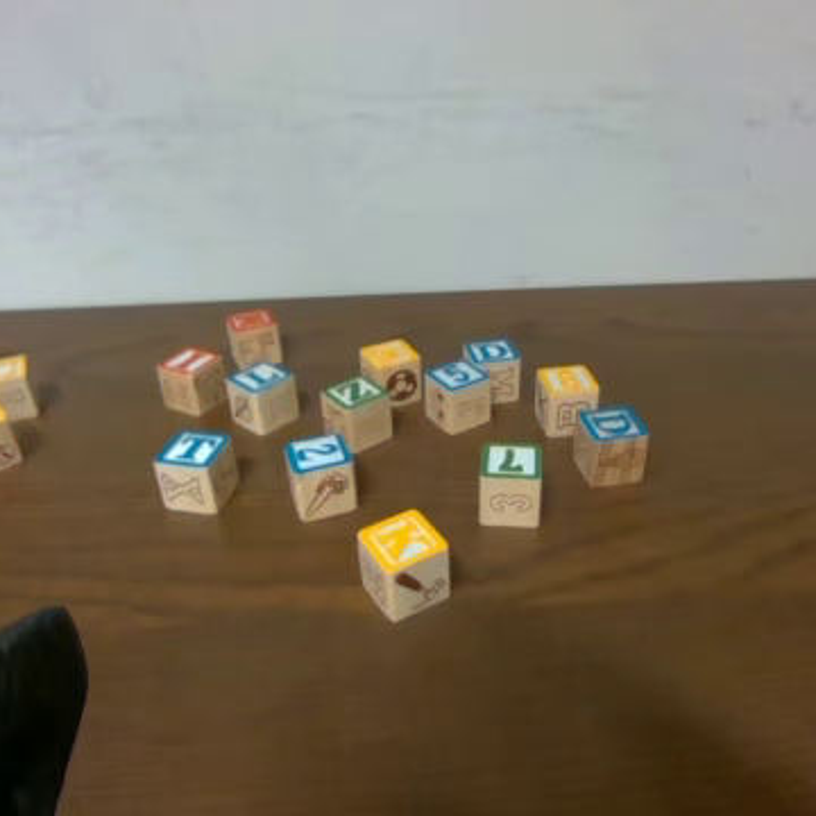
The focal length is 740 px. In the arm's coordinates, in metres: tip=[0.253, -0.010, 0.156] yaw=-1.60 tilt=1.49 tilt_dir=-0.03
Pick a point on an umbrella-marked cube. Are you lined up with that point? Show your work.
Umbrella-marked cube: at (354, 400)
Where the gripper would land if lowered straight down: below the picture
Gap right in the picture ~ -0.057 m
Gap up in the picture ~ 0.295 m
Picture right, in the arm's axes = (cos(yaw), sin(yaw)) = (cos(-1.60), sin(-1.60)) = (-0.029, -1.000)
Picture up, in the arm's axes = (-sin(yaw), cos(yaw)) = (1.000, -0.029)
Move = gap right * picture right + gap up * picture up = -0.057 * (-0.029, -1.000) + 0.295 * (1.000, -0.029) = (0.297, 0.048) m
New position = tip + move = (0.253, -0.010) + (0.297, 0.048) = (0.550, 0.038) m
Length of the move = sqrt(0.297**2 + 0.048**2) = 0.301 m
Lined up (within 0.02 m)? 0.301 >= 0.02, so no
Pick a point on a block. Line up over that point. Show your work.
Block: at (400, 542)
Where the gripper would land if lowered straight down: below the picture
Gap right in the picture ~ -0.024 m
Gap up in the picture ~ 0.176 m
Picture right, in the arm's axes = (cos(yaw), sin(yaw)) = (cos(-1.60), sin(-1.60)) = (-0.029, -1.000)
Picture up, in the arm's axes = (-sin(yaw), cos(yaw)) = (1.000, -0.029)
Move = gap right * picture right + gap up * picture up = -0.024 * (-0.029, -1.000) + 0.176 * (1.000, -0.029) = (0.177, 0.019) m
New position = tip + move = (0.253, -0.010) + (0.177, 0.019) = (0.430, 0.009) m
Length of the move = sqrt(0.177**2 + 0.019**2) = 0.178 m
Lined up to begin with (within 0.02 m)? 0.178 >= 0.02, so no
